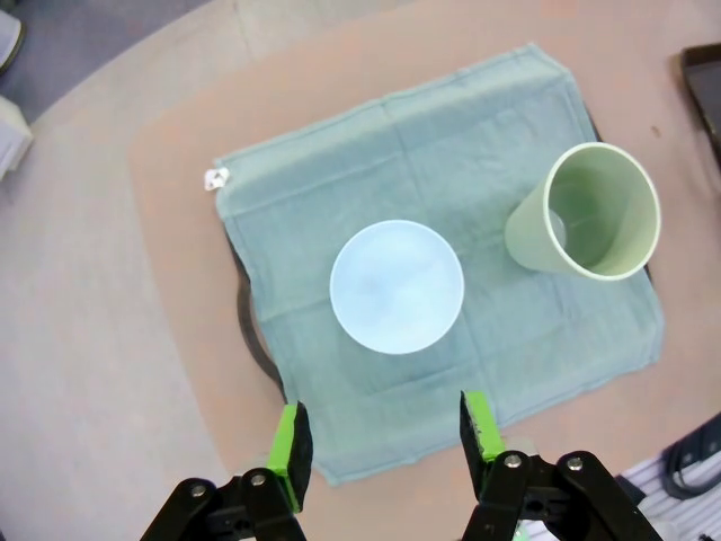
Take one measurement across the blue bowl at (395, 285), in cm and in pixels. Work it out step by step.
Physical span ≈ 11.7 cm
Opposite edges: (397, 220), (397, 354)
Span in the image = 354 − 220 = 134 px
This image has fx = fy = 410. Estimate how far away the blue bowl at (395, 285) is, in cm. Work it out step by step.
Depth = focal length × physical span ÷ span in the image = 410 × 11.7 ÷ 134 = 35.8 cm
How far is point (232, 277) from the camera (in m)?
0.40
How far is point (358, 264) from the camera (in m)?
0.36
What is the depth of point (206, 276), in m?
0.40
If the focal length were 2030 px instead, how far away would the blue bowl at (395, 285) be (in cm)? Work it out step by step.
Depth = focal length × physical span ÷ span in the image = 2030 × 11.7 ÷ 134 = 177.2 cm
